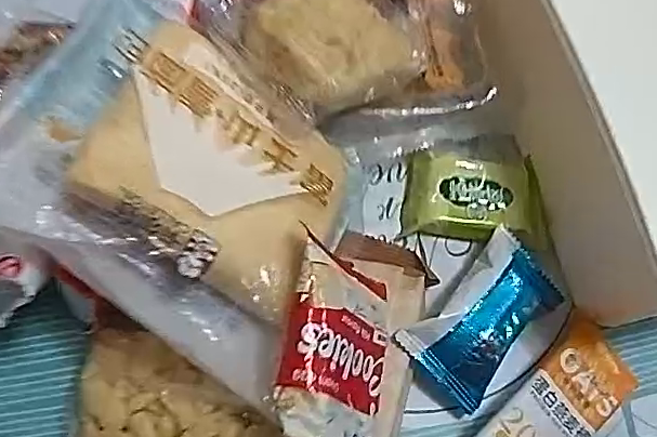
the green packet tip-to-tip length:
6.9 centimeters
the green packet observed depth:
31.5 centimeters
